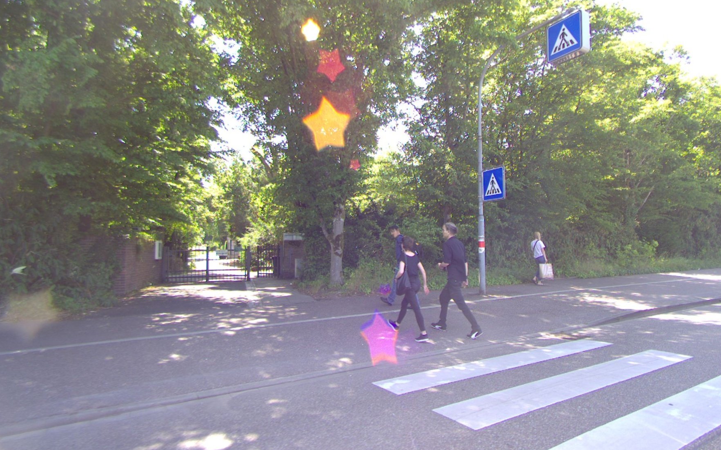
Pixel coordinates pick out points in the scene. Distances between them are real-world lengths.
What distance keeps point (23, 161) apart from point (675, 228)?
92.6 ft

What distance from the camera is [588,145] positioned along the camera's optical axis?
59.2 feet

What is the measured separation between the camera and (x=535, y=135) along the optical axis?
51.4 feet

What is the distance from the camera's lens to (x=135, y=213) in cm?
1053

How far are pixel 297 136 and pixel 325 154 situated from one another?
60.9 inches

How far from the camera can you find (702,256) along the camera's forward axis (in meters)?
20.8

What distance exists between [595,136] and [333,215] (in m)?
11.5

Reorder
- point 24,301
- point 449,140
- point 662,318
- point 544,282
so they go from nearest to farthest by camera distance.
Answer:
point 24,301
point 662,318
point 544,282
point 449,140

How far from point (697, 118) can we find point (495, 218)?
22054 millimetres

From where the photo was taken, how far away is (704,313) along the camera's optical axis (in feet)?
26.6

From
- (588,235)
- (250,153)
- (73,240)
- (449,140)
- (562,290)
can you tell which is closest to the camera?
(73,240)

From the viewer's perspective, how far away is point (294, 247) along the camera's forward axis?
16.7 metres

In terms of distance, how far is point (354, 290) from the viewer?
1012cm

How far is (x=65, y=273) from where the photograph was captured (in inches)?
349

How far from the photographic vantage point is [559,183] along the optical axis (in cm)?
1792

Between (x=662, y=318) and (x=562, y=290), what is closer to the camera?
(x=662, y=318)

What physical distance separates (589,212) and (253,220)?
21.7 m

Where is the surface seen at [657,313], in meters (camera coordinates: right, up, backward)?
(6.20, -1.78, -8.26)

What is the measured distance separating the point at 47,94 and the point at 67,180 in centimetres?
180

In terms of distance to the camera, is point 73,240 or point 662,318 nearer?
point 662,318

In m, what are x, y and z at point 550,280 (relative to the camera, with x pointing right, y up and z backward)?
(5.93, -1.68, -12.46)

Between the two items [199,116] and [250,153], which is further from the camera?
[250,153]

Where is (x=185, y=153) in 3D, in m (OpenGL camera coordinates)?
(-4.31, 1.69, -10.00)
